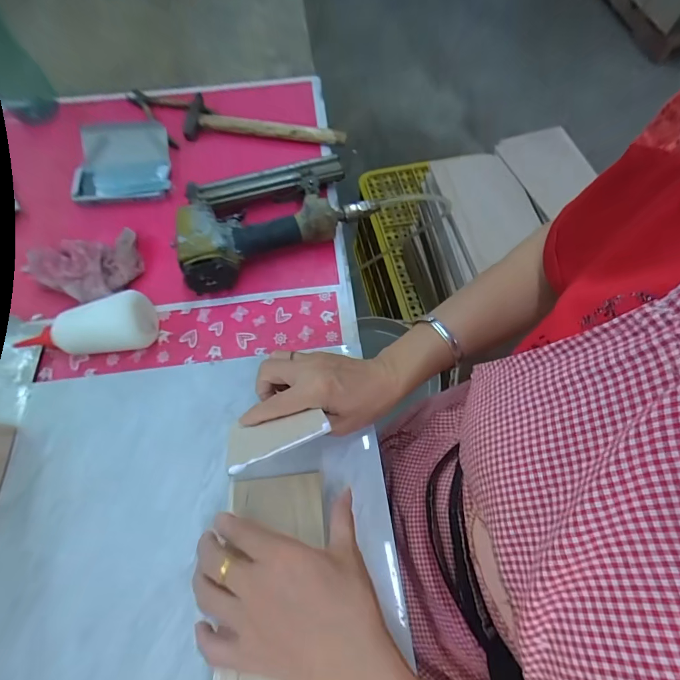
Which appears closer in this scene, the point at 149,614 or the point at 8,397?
the point at 149,614

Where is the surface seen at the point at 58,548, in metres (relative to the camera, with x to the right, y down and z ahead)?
(-0.264, 0.195, 0.352)

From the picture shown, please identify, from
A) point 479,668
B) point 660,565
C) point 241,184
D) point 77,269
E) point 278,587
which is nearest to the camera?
point 660,565

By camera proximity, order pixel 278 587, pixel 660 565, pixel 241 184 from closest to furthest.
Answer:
pixel 660 565
pixel 278 587
pixel 241 184

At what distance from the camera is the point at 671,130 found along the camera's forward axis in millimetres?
210

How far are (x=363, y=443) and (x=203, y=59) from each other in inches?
28.88

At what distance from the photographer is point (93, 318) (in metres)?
0.410

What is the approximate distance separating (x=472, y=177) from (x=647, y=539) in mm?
704

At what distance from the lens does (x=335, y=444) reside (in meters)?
0.380

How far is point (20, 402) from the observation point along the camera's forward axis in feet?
1.320

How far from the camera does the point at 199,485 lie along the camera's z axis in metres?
0.375

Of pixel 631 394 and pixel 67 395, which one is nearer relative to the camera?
pixel 631 394

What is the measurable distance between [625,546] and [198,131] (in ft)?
2.206

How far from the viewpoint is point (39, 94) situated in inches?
23.16

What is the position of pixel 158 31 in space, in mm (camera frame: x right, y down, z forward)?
(-322, -548, 667)

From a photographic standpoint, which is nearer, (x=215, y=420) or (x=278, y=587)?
(x=278, y=587)

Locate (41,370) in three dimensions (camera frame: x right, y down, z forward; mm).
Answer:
(-353, 36, 444)

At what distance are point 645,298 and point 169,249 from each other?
504 mm

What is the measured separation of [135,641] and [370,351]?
1.973 ft

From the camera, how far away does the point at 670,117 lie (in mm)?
208

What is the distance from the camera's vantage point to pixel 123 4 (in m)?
0.643

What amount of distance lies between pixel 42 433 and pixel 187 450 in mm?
154

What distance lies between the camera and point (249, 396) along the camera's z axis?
0.407 metres
